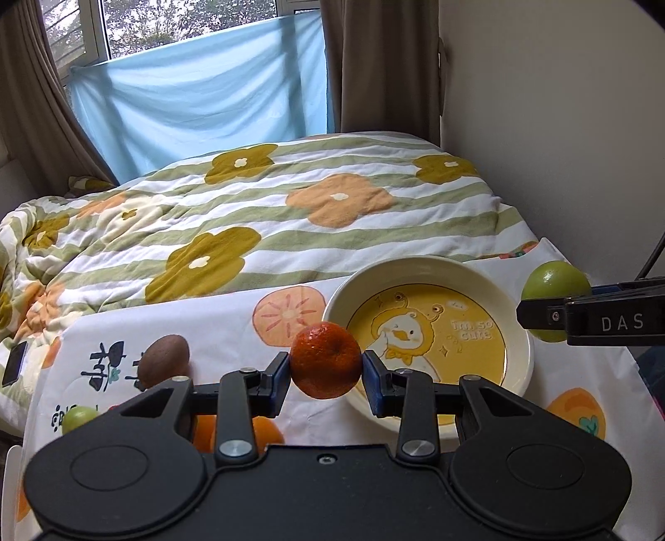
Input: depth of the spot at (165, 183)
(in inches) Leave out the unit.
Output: 40.1
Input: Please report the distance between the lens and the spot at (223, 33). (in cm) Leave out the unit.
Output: 98.5
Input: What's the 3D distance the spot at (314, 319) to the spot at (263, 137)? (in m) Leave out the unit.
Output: 1.359
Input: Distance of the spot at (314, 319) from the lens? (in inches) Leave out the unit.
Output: 12.6
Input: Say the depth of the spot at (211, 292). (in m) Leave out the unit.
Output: 0.591
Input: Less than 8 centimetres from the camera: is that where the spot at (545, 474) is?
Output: yes
